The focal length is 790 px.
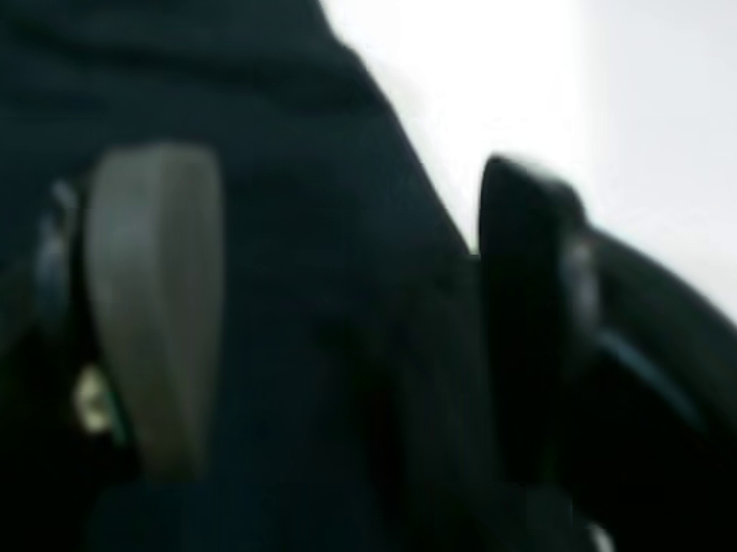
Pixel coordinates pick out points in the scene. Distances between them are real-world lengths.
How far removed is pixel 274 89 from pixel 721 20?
0.095 m

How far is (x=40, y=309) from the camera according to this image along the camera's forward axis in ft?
0.264

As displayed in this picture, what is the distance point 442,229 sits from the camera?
156 millimetres

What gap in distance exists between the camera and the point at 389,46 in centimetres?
16.4

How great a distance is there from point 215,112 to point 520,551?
0.338ft

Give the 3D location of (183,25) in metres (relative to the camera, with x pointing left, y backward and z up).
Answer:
(0.039, -0.164, 0.053)

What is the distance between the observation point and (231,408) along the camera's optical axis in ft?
0.457

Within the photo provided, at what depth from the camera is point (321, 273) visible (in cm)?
15.0

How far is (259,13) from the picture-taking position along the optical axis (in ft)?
0.538

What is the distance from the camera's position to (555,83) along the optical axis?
0.164 metres

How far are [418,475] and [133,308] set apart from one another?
0.232 ft

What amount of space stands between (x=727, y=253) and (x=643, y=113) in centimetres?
3.3

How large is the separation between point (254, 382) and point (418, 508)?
0.036 metres

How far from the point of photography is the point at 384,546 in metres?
0.135

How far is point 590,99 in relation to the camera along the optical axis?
0.164 metres

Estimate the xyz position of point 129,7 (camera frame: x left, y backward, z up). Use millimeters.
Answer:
(51, -164, 57)

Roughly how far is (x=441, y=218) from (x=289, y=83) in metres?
0.042

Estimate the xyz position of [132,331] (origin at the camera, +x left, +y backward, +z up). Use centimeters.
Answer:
(2.5, -8.2, -0.6)
